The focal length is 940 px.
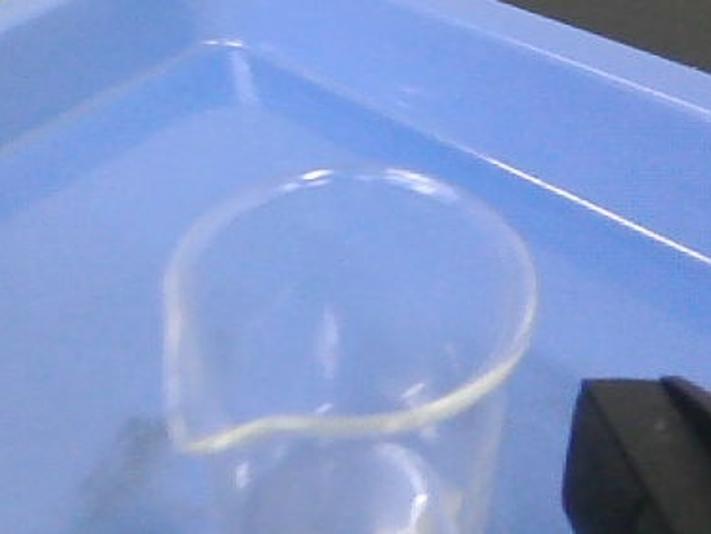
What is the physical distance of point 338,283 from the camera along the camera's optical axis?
180 mm

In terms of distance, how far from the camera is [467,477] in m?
0.179

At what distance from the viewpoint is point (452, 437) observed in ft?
0.604

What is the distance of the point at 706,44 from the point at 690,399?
0.726 ft

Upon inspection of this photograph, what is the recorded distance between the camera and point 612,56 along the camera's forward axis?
0.218m

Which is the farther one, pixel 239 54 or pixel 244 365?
pixel 239 54

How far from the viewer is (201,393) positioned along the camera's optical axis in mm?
187

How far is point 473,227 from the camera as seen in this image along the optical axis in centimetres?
16.8

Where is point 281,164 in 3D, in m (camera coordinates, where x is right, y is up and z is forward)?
(-0.020, 0.027, 0.247)

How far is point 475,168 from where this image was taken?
236mm

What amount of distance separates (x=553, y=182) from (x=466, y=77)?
0.034m

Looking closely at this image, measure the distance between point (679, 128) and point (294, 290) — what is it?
3.62 inches

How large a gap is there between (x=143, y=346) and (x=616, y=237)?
10.8cm

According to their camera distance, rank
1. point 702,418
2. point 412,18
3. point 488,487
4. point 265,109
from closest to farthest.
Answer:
point 702,418, point 488,487, point 412,18, point 265,109

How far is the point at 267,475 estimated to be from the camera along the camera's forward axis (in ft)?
0.576

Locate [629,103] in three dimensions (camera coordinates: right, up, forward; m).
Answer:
(0.061, 0.037, 0.214)

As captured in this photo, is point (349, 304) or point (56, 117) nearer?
point (349, 304)

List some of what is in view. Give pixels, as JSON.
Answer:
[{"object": "beaker", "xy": [340, 412]}]
